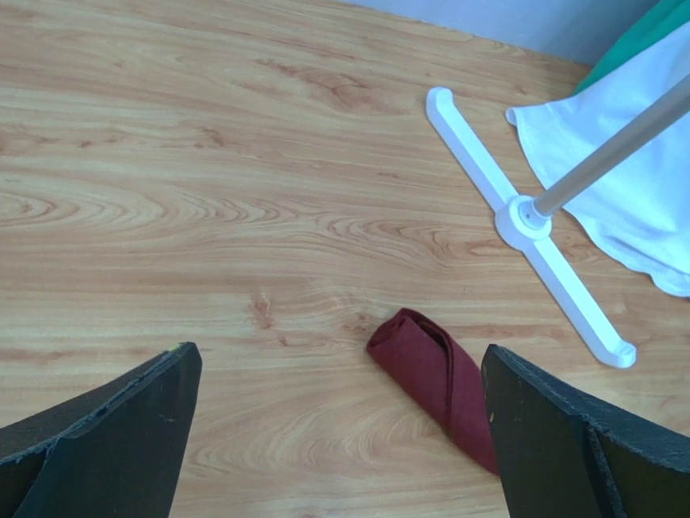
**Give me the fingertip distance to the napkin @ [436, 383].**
303 mm.

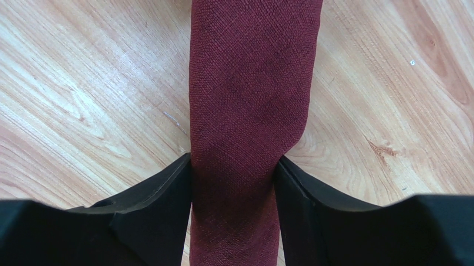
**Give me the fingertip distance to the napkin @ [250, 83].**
54 mm.

